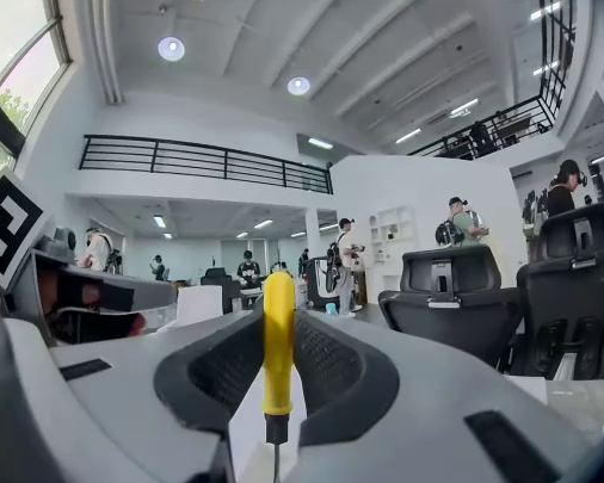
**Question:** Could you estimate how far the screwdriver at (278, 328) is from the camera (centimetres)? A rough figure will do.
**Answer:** 11 cm

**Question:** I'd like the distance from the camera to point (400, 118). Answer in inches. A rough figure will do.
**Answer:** 196 in

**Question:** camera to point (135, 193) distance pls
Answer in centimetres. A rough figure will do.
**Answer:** 236 cm

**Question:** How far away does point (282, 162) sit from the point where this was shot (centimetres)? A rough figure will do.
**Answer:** 423 cm

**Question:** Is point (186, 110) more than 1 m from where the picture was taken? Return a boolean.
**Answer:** true

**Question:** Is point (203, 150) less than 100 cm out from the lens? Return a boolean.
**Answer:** false

